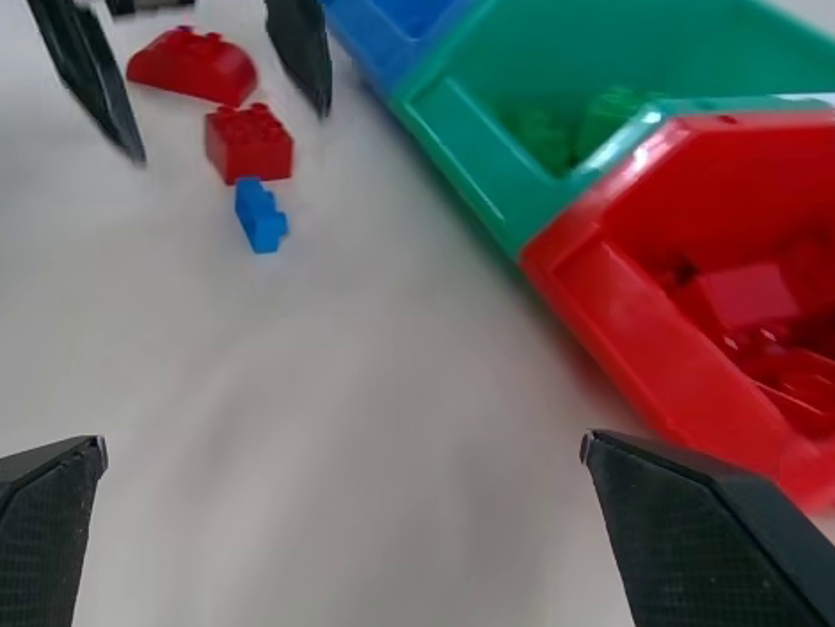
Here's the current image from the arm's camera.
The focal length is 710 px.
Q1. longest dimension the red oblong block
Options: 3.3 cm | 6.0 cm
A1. 6.0 cm

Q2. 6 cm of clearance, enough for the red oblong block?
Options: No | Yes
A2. Yes

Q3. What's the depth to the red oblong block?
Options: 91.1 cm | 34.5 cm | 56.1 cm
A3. 34.5 cm

